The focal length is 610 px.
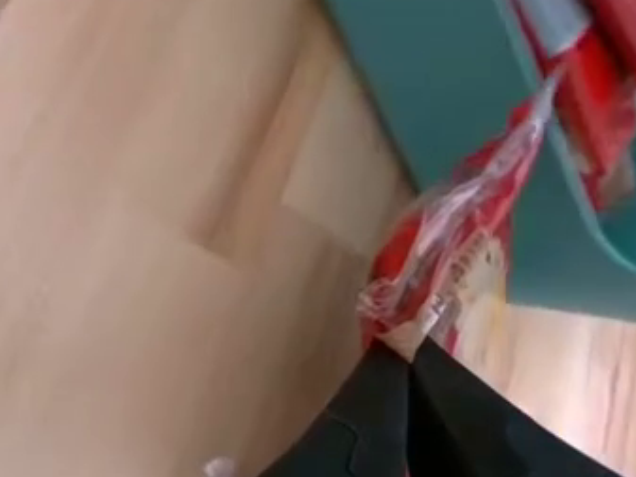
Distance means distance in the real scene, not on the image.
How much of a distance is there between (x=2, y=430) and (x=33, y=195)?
58mm

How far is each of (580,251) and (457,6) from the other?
0.275ft

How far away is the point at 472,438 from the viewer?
0.067 meters

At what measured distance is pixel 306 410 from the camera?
0.199 m

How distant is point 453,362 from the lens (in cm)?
9.1

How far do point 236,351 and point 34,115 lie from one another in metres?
0.085

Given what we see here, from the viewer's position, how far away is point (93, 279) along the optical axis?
6.48 inches

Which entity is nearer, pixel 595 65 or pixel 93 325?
pixel 93 325

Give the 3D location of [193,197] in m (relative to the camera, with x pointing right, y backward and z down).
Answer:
(-0.037, -0.184, -0.012)

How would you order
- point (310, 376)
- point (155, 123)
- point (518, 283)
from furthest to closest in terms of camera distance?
point (518, 283) → point (310, 376) → point (155, 123)

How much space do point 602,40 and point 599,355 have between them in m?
0.170

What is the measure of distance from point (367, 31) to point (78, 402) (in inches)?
5.73

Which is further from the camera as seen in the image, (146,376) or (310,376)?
(310,376)

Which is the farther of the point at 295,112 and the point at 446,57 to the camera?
the point at 295,112

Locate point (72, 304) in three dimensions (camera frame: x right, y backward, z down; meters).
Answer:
(-0.063, -0.161, 0.017)

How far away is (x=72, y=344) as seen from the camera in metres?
0.160

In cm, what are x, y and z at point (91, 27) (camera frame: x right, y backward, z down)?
(-6.2, -17.2, -5.8)

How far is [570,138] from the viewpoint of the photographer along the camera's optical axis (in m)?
0.219

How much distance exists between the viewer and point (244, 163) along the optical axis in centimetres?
19.6

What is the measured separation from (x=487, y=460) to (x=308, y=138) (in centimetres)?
16.2

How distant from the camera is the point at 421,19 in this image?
0.186 m

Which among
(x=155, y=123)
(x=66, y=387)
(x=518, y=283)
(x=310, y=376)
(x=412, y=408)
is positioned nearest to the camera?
(x=412, y=408)

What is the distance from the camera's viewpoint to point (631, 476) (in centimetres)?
31.9
